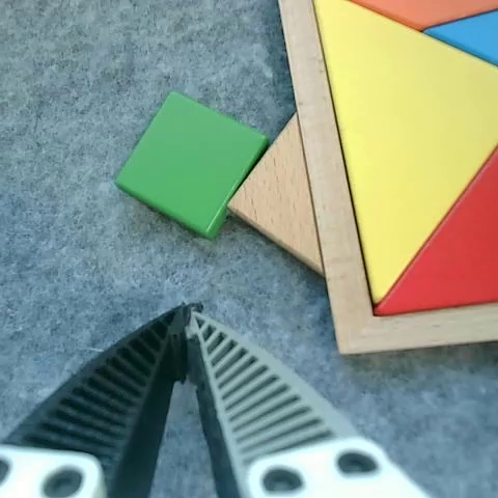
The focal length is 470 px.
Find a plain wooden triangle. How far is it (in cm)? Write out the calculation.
Location: (282, 198)
Endpoints: (228, 207), (309, 193)
Size in pixels = sqrt((309 - 228)**2 + (207 - 193)**2) = 82 px
Real size ~ 2.4 cm
Depth = focal length * real size / size in pixels = 470 * 2.4 / 82 = 13.8 cm
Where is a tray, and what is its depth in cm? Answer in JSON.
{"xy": [324, 208], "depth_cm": 13.3}
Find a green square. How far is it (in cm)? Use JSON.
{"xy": [191, 162], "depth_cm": 14.5}
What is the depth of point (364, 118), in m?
0.133
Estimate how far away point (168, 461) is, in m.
0.142
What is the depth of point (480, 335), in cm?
11.7
